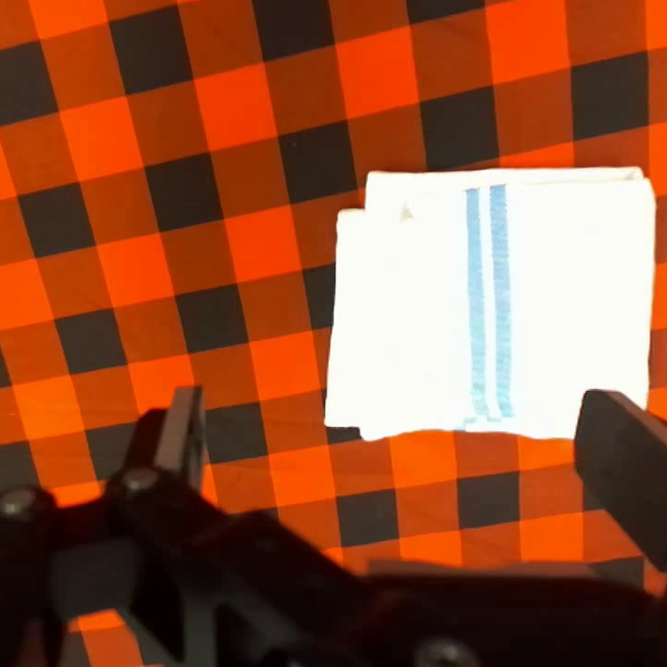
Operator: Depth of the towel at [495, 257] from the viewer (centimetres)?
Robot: 38.5 cm
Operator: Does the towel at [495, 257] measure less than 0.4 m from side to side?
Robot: yes
